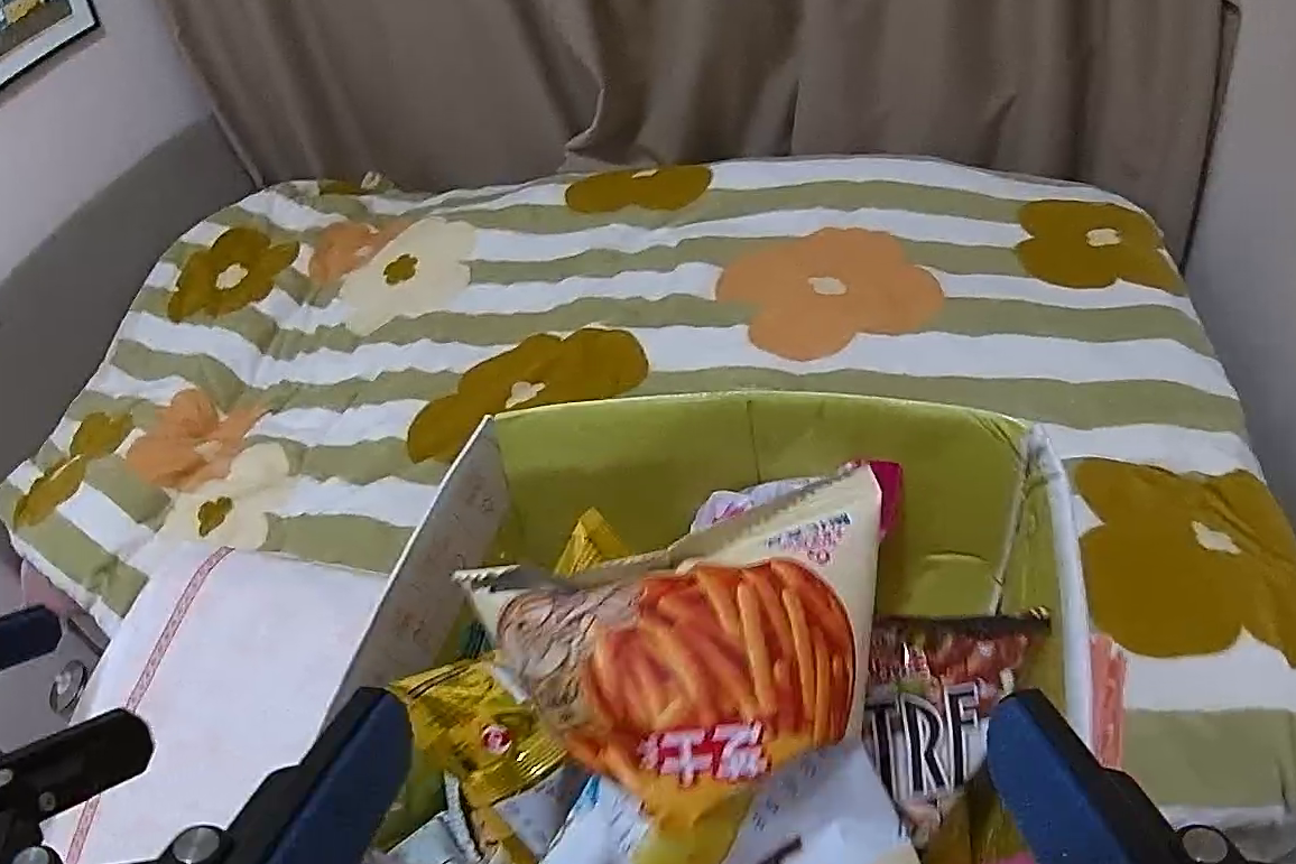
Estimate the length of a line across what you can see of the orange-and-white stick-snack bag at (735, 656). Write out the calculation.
True size ≈ 8.7 cm
Endpoints: (536, 710), (870, 620)
Size in the image = sqrt((870 - 536)^2 + (710 - 620)^2) = 346 px
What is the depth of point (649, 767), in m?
0.14
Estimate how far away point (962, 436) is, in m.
0.27
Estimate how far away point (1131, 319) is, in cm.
69.9
